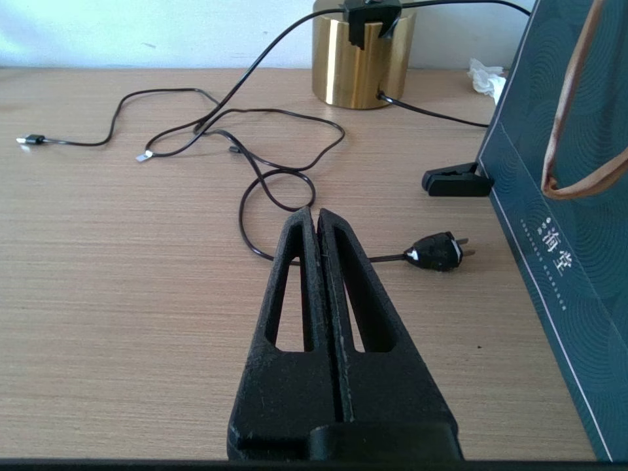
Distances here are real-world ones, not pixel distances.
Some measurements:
<question>how far apart the point at (23, 129) and the point at (69, 100)</question>
<answer>Best guess: 73 mm.</answer>
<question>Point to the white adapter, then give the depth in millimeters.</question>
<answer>No white adapter in view, so I can't say.</answer>
